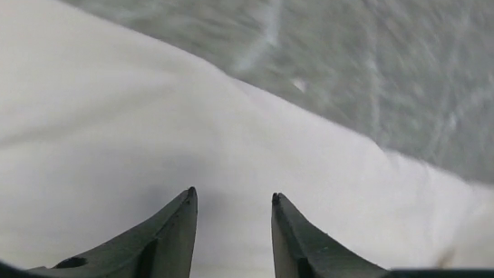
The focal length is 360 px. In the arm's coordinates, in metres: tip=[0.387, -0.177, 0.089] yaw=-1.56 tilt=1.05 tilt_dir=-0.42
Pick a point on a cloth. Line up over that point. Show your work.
Cloth: at (91, 121)
Spot straight below the gripper: (166, 190)
Gap right in the image ≈ -0.043 m
Gap up in the image ≈ 0.036 m
Image right, in the arm's axes = (cos(yaw), sin(yaw)) = (cos(-1.56), sin(-1.56)) = (0.011, -1.000)
Image up, in the arm's axes = (-sin(yaw), cos(yaw)) = (1.000, 0.011)
Move = gap right * image right + gap up * image up = -0.043 * (0.011, -1.000) + 0.036 * (1.000, 0.011) = (0.036, 0.043) m
Goal = tip + move = (0.387, -0.177) + (0.036, 0.043) = (0.423, -0.134) m
Length of the move = sqrt(0.036^2 + 0.043^2) = 0.056 m
Lined up to begin with (within 0.02 m)? 0.056 >= 0.02, so no
